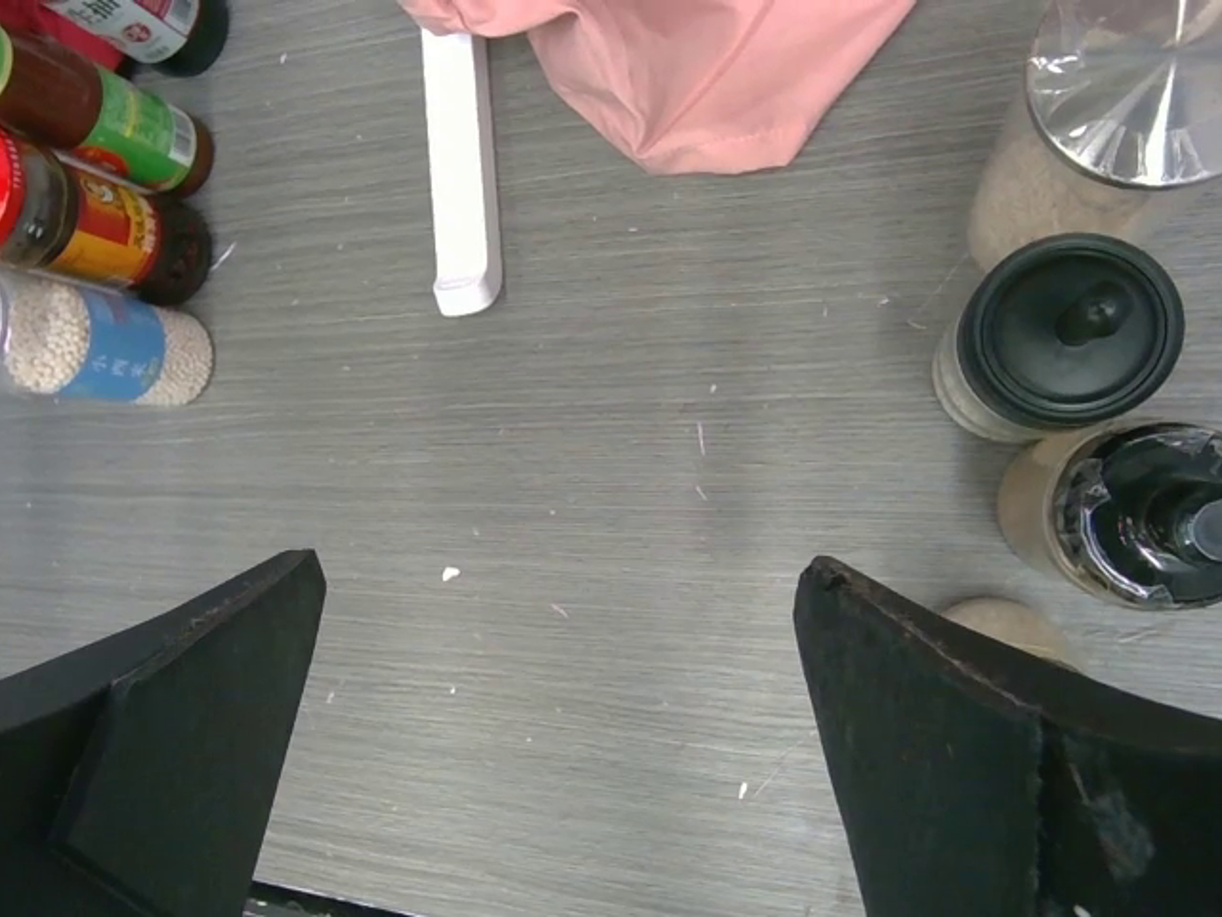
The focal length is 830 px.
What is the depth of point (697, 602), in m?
0.406
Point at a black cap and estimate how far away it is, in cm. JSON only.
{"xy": [1074, 314], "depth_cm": 23.7}
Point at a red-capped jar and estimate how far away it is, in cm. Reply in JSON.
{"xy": [12, 205], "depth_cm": 38.1}
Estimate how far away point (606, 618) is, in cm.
42.1
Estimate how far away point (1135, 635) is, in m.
0.346
